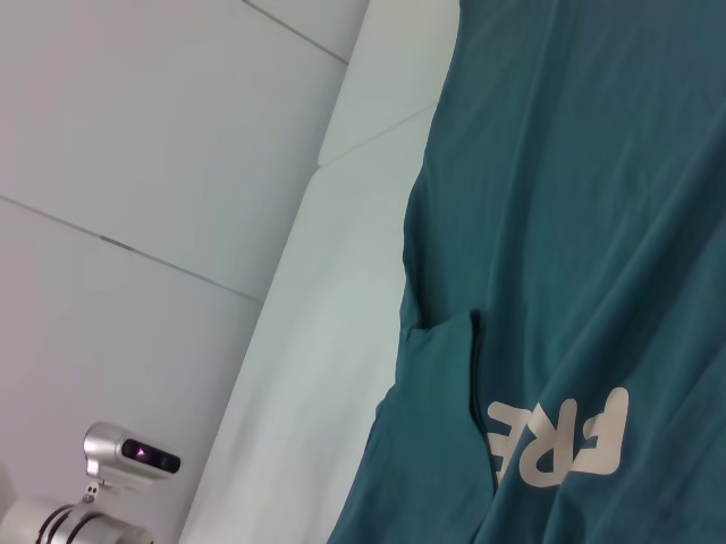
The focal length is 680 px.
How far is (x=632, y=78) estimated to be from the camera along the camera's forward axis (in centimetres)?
46.5

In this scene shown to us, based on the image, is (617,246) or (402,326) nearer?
(617,246)

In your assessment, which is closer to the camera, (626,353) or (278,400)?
(626,353)

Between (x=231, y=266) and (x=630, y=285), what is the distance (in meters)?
0.748

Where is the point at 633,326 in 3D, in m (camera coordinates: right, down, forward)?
(0.139, 0.027, 0.364)

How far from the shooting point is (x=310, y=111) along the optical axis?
107.8 cm

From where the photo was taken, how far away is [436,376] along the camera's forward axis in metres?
0.497

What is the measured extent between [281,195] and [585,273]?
2.276 feet

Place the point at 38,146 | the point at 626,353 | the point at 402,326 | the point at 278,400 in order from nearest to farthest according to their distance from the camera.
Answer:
the point at 626,353
the point at 402,326
the point at 278,400
the point at 38,146

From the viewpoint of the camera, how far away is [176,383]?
3.258 ft

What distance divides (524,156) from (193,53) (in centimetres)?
64.7

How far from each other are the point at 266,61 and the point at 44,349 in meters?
0.520

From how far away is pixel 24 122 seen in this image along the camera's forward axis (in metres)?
0.909

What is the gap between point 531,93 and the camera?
54.9 centimetres

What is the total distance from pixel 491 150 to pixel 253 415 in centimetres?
45.8

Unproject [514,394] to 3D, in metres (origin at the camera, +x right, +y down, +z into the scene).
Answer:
(0.092, 0.076, 0.436)

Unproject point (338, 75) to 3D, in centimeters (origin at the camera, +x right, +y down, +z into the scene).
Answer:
(-5.0, -31.9, 109.9)

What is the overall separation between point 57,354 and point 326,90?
55.4 cm

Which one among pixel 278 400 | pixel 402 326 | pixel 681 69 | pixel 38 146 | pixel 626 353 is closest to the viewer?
pixel 626 353

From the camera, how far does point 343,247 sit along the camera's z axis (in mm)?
806

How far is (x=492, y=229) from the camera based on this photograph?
53.4cm

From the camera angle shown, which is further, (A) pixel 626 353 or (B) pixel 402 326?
(B) pixel 402 326

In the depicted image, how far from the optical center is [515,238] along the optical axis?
0.500 m
